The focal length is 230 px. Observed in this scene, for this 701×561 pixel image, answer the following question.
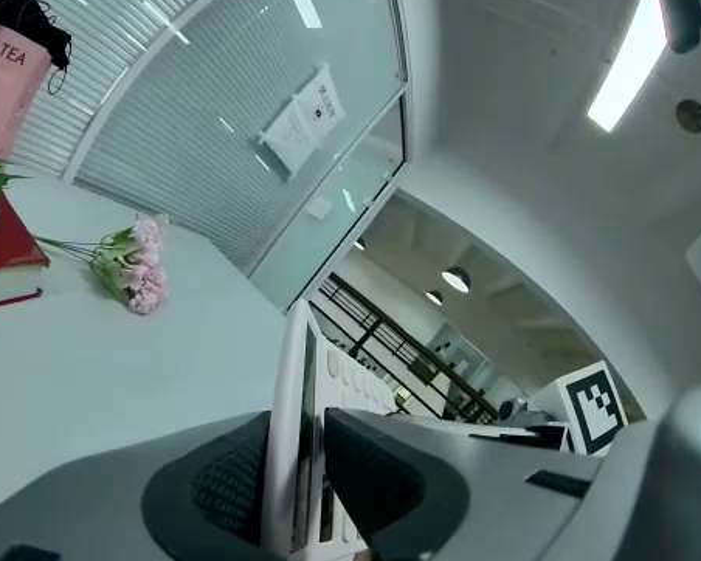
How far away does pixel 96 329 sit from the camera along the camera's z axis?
0.578 feet

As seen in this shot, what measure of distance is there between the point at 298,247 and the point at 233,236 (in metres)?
0.726

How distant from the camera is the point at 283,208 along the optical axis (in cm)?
129.4

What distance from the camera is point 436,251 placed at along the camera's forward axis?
4.151 metres

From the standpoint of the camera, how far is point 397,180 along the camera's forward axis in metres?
2.402

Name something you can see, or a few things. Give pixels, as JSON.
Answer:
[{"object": "white calculator", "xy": [287, 417]}]

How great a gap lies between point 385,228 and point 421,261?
0.861 m

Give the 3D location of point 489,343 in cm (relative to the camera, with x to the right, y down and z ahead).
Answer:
(251.8, 106.7, 397.4)

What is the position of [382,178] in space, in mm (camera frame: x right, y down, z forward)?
(333, -1000, 2278)

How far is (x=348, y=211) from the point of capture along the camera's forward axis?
213.2 cm

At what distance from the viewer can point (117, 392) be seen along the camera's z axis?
14.5 centimetres

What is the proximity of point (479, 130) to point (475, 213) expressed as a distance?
1.019 m

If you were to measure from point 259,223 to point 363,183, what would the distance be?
1169 mm

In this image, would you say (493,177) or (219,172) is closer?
(219,172)

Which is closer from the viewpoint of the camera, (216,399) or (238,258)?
(216,399)

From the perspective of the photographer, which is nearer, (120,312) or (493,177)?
(120,312)

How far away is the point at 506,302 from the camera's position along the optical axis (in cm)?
408.3

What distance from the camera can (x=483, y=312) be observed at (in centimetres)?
410.5
